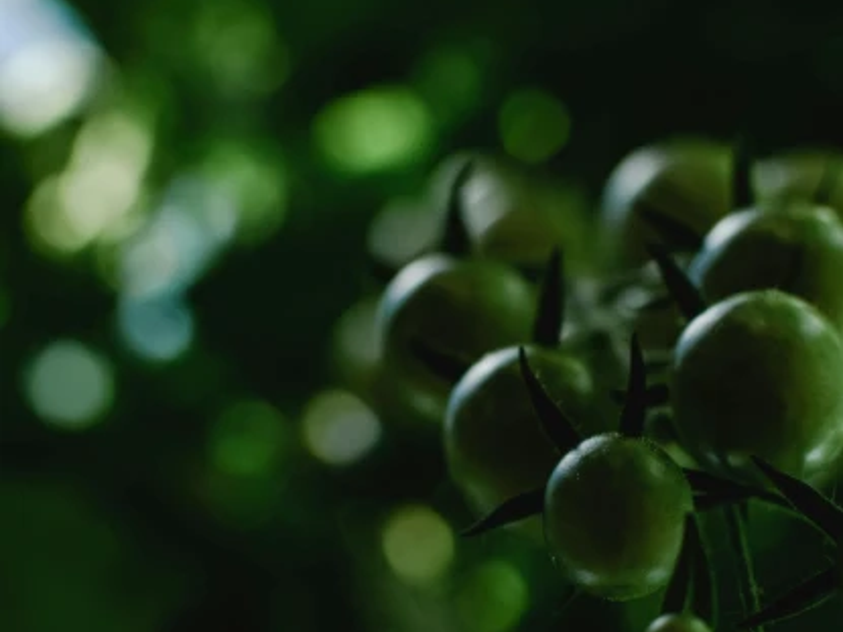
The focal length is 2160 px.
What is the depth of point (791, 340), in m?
0.247
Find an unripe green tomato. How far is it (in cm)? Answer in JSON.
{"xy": [762, 385], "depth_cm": 24.3}
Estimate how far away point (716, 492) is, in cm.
24.7
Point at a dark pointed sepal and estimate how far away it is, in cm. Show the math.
Pixel: (701, 580)
Opposite edges: (693, 519), (711, 628)
Apparent span = sqrt((711 - 693)^2 + (628 - 519)^2) = 110 px
Real span ≈ 1.2 cm
Distance = focal length * real span / apparent span = 2160 * 1.2 / 110 = 23.6 cm
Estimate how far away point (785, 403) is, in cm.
24.5
